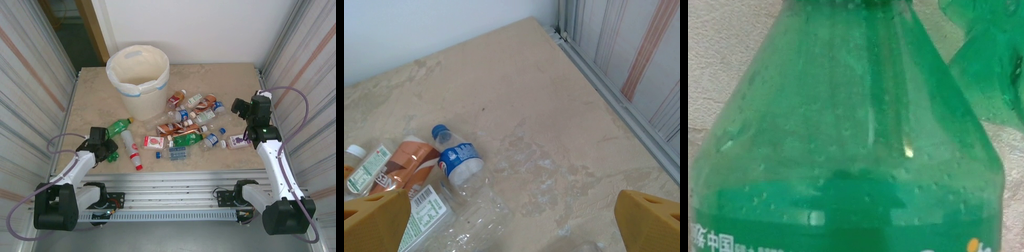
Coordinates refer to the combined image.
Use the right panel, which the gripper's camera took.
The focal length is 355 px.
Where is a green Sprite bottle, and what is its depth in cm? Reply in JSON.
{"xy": [847, 235], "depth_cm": 5.1}
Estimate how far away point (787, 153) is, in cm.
5.6
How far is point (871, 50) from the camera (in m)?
0.06
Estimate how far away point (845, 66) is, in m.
0.06
